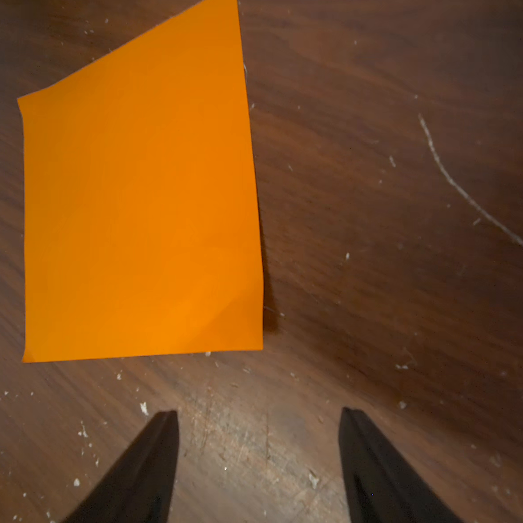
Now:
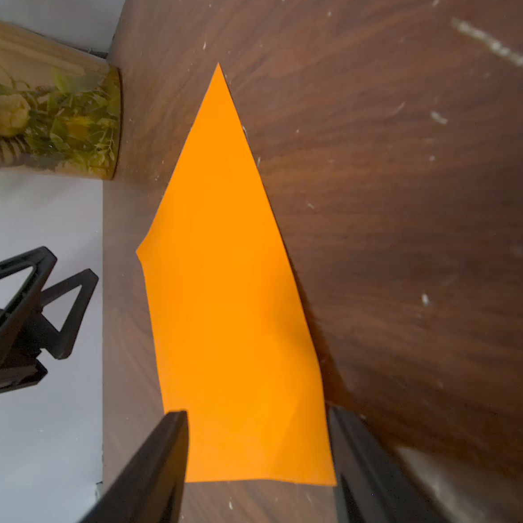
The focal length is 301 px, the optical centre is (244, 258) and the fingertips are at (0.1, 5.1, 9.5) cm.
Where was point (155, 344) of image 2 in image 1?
[26, 220]
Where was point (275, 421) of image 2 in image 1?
[201, 312]
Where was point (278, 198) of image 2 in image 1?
[262, 147]
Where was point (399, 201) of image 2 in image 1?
[354, 196]
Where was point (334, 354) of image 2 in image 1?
[272, 273]
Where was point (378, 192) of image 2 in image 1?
[343, 184]
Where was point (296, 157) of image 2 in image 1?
[289, 126]
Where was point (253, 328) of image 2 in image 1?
[201, 239]
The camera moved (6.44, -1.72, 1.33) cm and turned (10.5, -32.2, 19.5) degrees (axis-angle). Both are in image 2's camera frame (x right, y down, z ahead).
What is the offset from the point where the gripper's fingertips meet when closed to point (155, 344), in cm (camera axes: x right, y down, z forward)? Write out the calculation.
Match in image 1: (26, 220)
Lens distortion: small
Without the rotation = (26, 220) rotated by (-10.5, 32.2, -19.5) degrees = (230, 313)
Parallax in x = 230 - 155 = 75 px
Pixels from centre = 230 - 244 = -14 px
Depth = (focal length × move right - pixels from centre × move ahead) / parallax = (301 × 6.44 - (-14) × 1.33) / 75 = (1938.44 - (-18.62)) / 75 = 1957.06 / 75 = 26.1 cm
Right of the camera ≈ -7.8 cm
Down from the camera ≈ 7.0 cm
From the fingertips = (right, down, depth) - fingertips = (-7.8, 7.0, 26.1) - (0.1, 5.1, 9.5) = (-7.9, 1.9, 16.6) cm
Is that point where the fingertips would close? no
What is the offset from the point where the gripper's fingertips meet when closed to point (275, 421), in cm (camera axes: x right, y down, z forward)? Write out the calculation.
Match in image 1: (201, 312)
Lens distortion: small
Without the rotation = (201, 312) rotated by (-10.5, 32.2, -19.5) degrees = (414, 362)
Parallax in x = 414 - 275 = 139 px
Pixels from centre = 414 - 244 = 170 px
Depth = (focal length × move right - pixels from centre × move ahead) / parallax = (301 × 6.44 - 170 × 1.33) / 139 = (1938.44 - 226.1) / 139 = 1712.34 / 139 = 12.3 cm
Right of the camera ≈ 1.2 cm
Down from the camera ≈ 6.2 cm
From the fingertips = (right, down, depth) - fingertips = (1.2, 6.2, 12.3) - (0.1, 5.1, 9.5) = (1.1, 1.1, 2.8) cm
Is that point where the fingertips would close? no
